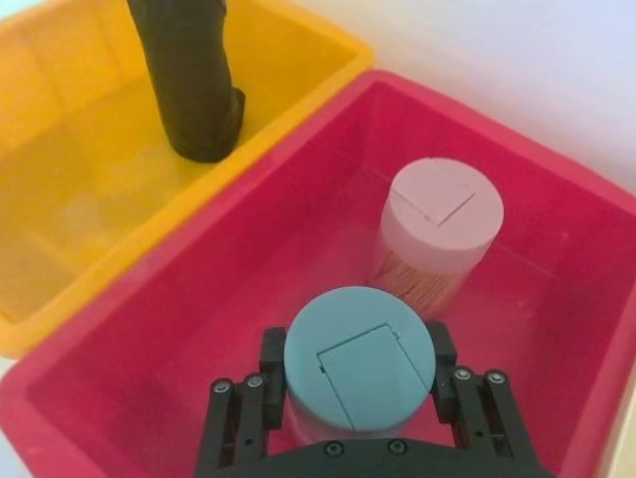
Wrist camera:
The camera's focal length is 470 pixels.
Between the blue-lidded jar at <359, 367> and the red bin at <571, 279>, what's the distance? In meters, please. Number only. 0.170
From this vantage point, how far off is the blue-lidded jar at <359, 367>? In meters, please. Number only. 0.147
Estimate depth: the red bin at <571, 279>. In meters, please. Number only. 0.255
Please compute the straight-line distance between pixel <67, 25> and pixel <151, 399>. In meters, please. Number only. 0.232
